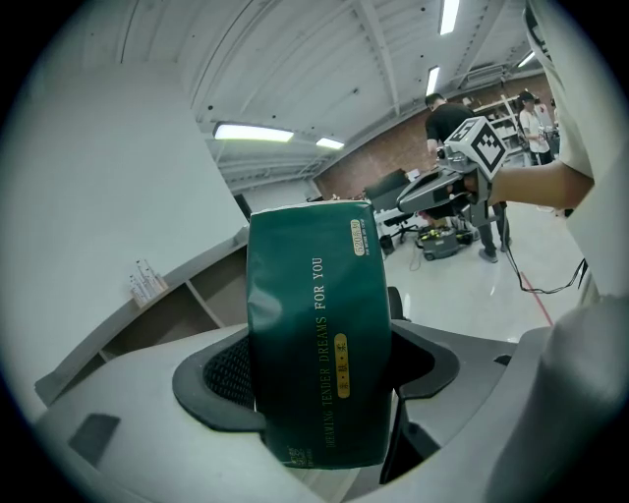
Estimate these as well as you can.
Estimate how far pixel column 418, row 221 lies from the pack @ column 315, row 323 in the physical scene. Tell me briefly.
3.64 m or so.
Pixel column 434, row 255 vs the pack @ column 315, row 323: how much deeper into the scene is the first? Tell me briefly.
Approximately 1.62 m.
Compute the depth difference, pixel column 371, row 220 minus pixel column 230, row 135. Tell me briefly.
Around -1.14 m, I think.
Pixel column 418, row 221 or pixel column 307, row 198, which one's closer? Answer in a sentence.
The nearer one is pixel column 418, row 221.
